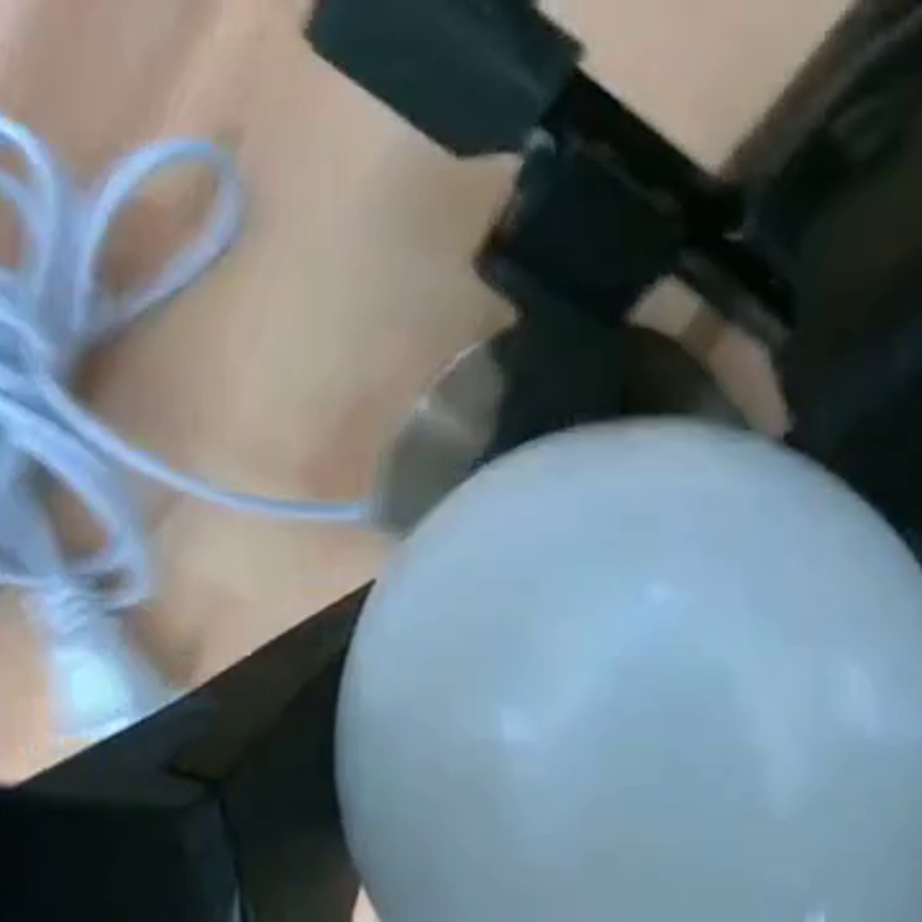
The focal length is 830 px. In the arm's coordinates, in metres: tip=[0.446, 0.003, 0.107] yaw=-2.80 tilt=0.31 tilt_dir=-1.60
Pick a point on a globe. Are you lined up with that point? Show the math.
Globe: at (664, 672)
Where the gripper would land: (624, 607)
Offset right in the image: about -0.005 m (measured in the arm's xy plane; from this camera angle, the point appears right of the landing spot)
Offset up in the image: about 0.006 m (measured in the arm's xy plane; from this camera angle, the point appears below the landing spot)
Image right, in the arm's axes = (cos(yaw), sin(yaw)) = (cos(-2.80), sin(-2.80)) = (-0.942, -0.335)
Image up, in the arm's axes = (-sin(yaw), cos(yaw)) = (0.335, -0.942)
Move = offset right * image right + offset up * image up = -0.005 * (-0.942, -0.335) + 0.006 * (0.335, -0.942) = (0.007, -0.004) m
New position = tip + move = (0.446, 0.003) + (0.007, -0.004) = (0.453, -0.001) m
Distance to move = sqrt(0.007^2 + (-0.004)^2) = 0.008 m
Lined up (within 0.02 m)? 0.008 < 0.02, so yes
